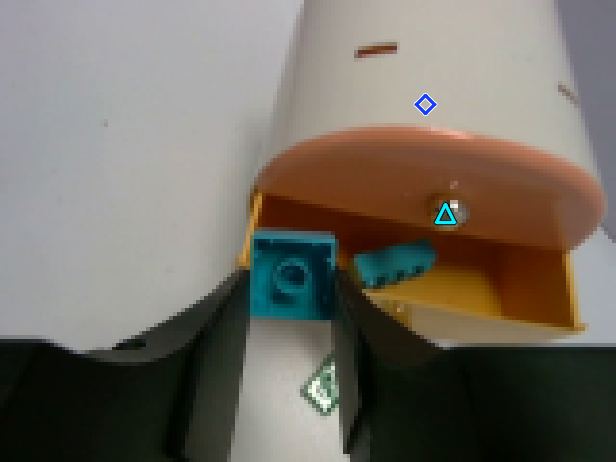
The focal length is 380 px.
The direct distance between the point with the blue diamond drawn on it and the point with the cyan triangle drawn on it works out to 5.8 centimeters.
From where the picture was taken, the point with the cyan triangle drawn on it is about 20.3 centimeters away.
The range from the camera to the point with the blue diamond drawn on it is 18.5 centimeters.
